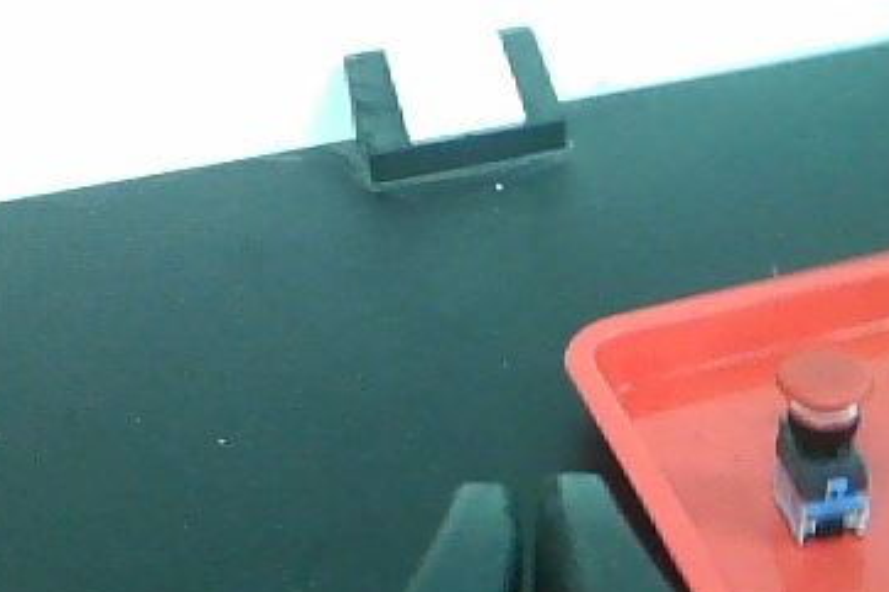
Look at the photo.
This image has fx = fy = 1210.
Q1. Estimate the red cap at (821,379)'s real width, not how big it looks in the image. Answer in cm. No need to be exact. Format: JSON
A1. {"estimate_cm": 4}

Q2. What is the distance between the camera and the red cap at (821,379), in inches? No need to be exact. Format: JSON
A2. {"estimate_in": 19}

